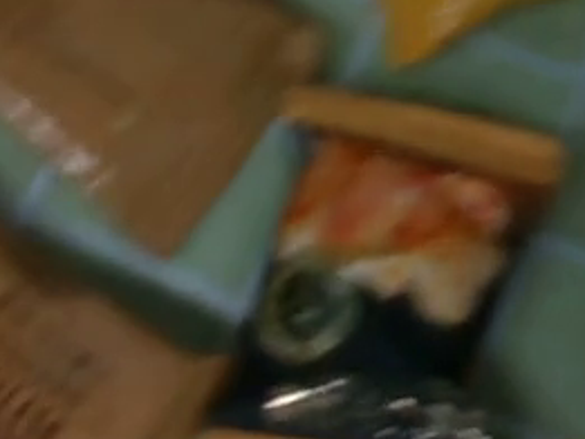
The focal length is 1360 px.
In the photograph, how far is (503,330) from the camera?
10.84 inches

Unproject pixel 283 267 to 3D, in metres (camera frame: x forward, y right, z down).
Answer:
(0.259, -0.002, 0.009)

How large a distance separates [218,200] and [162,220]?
13mm

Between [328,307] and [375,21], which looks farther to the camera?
[375,21]

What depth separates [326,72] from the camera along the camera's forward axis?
0.29m

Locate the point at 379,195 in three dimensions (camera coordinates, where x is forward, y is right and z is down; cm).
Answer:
(26.3, 1.7, -0.5)

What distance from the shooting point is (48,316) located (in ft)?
0.83

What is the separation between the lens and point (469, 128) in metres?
0.27

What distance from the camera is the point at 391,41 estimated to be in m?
0.29

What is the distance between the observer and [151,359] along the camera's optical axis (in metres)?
0.25

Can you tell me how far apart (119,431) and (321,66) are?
9.2 cm

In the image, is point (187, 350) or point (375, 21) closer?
point (187, 350)

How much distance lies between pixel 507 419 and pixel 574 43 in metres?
0.09

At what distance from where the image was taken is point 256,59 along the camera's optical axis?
283mm

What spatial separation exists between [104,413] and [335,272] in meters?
0.05

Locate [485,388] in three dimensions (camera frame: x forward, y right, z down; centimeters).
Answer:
(27.1, 3.8, 3.4)

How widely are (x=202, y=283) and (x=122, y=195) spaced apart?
2.4 centimetres

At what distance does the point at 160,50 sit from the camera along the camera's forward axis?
0.28 meters

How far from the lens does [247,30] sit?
0.930ft

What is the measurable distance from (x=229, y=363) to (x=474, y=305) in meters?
0.05
